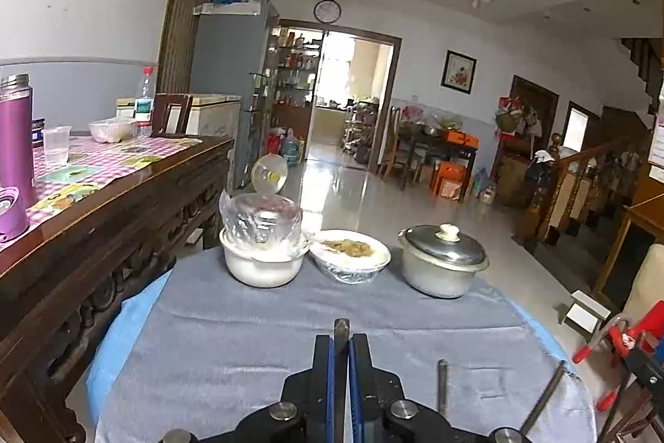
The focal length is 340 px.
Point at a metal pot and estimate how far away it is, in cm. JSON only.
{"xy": [441, 258], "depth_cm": 69.6}
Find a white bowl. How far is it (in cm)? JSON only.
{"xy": [251, 270], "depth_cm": 62.8}
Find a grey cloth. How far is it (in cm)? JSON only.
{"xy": [218, 345], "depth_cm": 49.0}
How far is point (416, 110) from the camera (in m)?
4.468
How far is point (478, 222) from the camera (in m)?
3.599
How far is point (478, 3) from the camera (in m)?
2.454
